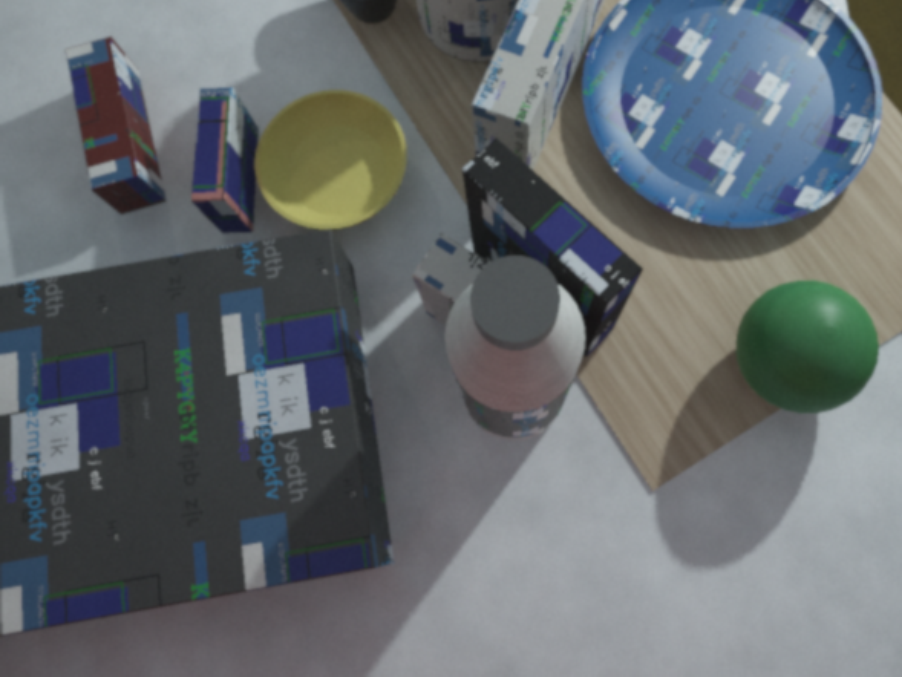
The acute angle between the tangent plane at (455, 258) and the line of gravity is 90°.
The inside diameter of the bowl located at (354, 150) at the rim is 8 cm.
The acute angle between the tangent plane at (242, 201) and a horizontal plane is 90°.
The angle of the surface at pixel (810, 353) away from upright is 66°.
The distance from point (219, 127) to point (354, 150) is 8 cm.
